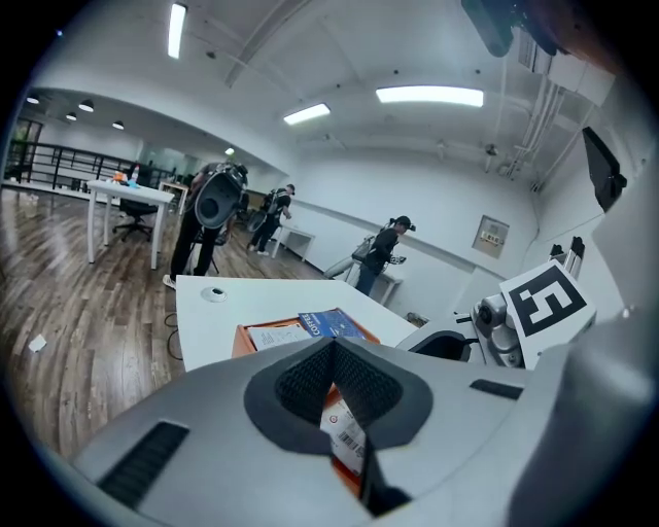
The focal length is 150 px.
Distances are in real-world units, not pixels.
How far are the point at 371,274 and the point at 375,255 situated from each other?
264 millimetres

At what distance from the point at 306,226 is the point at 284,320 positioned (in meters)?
4.015

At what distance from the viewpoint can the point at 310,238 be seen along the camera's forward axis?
154.70 inches

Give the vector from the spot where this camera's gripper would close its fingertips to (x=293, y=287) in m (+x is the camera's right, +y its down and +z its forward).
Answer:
(-0.155, 0.051, 0.467)

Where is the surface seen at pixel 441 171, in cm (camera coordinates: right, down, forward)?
(191.7, -157.5, 220.6)

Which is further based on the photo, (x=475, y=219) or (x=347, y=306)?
(x=475, y=219)

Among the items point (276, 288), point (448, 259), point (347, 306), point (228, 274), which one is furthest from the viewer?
point (448, 259)

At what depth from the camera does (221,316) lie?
11.18 inches

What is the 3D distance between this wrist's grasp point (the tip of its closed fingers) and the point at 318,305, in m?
0.440

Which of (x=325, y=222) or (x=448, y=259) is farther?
(x=325, y=222)

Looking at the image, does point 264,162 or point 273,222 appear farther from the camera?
point 264,162

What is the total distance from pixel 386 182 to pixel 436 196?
99.1cm

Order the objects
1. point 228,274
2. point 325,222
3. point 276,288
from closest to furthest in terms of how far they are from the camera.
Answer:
point 276,288 → point 228,274 → point 325,222

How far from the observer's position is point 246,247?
10.098 ft

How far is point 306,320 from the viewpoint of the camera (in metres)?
0.274

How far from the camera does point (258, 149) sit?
339.4cm

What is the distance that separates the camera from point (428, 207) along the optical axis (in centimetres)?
235.8

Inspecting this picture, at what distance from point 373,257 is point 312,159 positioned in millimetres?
3803

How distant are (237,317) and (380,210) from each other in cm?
303.4

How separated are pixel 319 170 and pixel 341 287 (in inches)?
160.03

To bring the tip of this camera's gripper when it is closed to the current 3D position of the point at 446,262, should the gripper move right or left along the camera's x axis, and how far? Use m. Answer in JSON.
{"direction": "right", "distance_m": 1.831}

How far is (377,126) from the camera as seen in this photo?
247.5 cm

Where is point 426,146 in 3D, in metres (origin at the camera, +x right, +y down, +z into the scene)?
(1.692, -2.048, 2.181)

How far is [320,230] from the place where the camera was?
3.796m

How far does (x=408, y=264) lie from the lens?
2.577 meters

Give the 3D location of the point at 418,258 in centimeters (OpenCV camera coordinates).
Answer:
(147.1, -2.3, 247.7)

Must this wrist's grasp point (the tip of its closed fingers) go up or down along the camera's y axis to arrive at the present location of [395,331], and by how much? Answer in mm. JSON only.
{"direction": "down", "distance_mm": 231}
